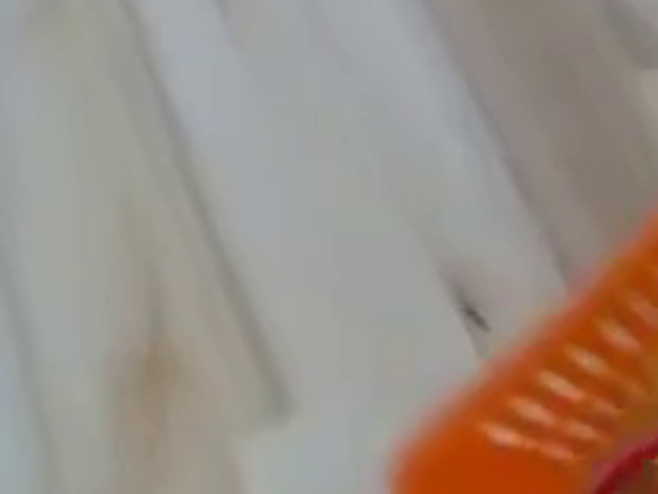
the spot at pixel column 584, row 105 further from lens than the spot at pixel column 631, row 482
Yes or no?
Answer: Yes.
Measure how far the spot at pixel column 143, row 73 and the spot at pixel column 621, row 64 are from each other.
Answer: 13.8 cm.
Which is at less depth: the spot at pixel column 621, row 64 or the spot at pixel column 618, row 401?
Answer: The spot at pixel column 618, row 401.
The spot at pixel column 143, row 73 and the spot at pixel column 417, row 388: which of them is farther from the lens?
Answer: The spot at pixel column 143, row 73.
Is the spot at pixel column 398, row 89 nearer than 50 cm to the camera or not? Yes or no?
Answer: Yes.
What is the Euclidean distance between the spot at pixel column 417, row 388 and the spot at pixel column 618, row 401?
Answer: 6.1 cm.
